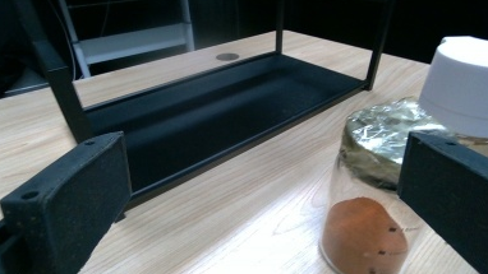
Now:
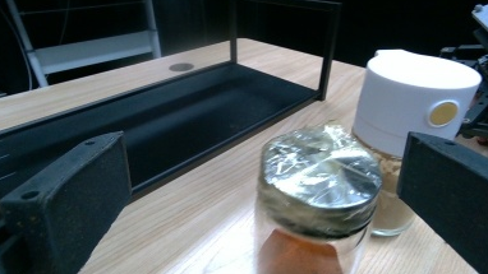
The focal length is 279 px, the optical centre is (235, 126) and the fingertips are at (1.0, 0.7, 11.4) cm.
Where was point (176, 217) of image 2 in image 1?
[242, 187]
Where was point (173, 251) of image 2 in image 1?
[243, 215]
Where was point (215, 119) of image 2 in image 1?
[267, 104]
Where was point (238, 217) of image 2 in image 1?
[299, 190]
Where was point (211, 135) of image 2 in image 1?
[265, 119]
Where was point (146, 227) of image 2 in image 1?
[217, 194]
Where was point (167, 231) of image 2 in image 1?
[236, 198]
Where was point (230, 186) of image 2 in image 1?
[289, 164]
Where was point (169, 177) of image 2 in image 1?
[230, 154]
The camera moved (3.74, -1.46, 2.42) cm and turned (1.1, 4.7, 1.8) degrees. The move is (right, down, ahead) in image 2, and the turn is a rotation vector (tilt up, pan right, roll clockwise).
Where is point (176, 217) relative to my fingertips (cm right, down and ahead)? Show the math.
In image 1: (242, 187)
Lens distortion: small
Without the rotation = (242, 187) rotated by (-1.1, -4.7, -1.8) degrees = (221, 193)
Disparity in x = 221 - 176 = 45 px
Pixels from centre = 221 - 235 = -14 px
Depth = (focal length · move right - pixels from centre · move ahead) / disparity = (279 · 3.74 - (-14) · 2.42) / 45 = (1043.46 - (-33.88)) / 45 = 1077.34 / 45 = 23.9 cm
Right of the camera = (x - centre x) · depth / focal length = (176 - 235) · 23.9 / 279 = -5.1 cm
Down from the camera = (y - centre y) · depth / focal length = (217 - 126) · 23.9 / 279 = 7.8 cm
From the fingertips = (right, down, depth) - fingertips = (-5.1, 7.8, 23.9) - (1.0, 0.7, 11.4) = (-6.1, 7.1, 12.5) cm
Is that point where the fingertips would close? no
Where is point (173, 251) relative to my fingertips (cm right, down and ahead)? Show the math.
In image 1: (243, 215)
Lens distortion: small
Without the rotation = (243, 215) rotated by (-1.1, -4.7, -1.8) degrees = (223, 221)
Disparity in x = 223 - 173 = 50 px
Pixels from centre = 223 - 235 = -12 px
Depth = (focal length · move right - pixels from centre · move ahead) / disparity = (279 · 3.74 - (-12) · 2.42) / 50 = (1043.46 - (-29.04)) / 50 = 1072.5 / 50 = 21.4 cm
Right of the camera = (x - centre x) · depth / focal length = (173 - 235) · 21.4 / 279 = -4.8 cm
Down from the camera = (y - centre y) · depth / focal length = (251 - 126) · 21.4 / 279 = 9.6 cm
From the fingertips = (right, down, depth) - fingertips = (-4.8, 9.6, 21.4) - (1.0, 0.7, 11.4) = (-5.8, 8.9, 10.0) cm
Is that point where the fingertips would close? no
